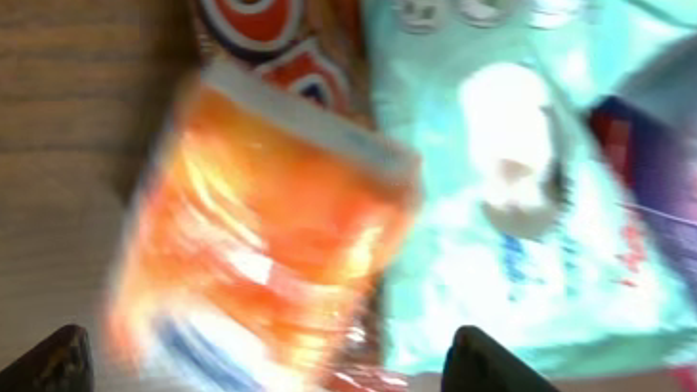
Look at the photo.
approach-axis distance from fingertips to the packet at (275, 199):
1.2 inches
horizontal and vertical fingertip correction for the packet at (275, 199):
right: 0.1 inches, up: 0.4 inches
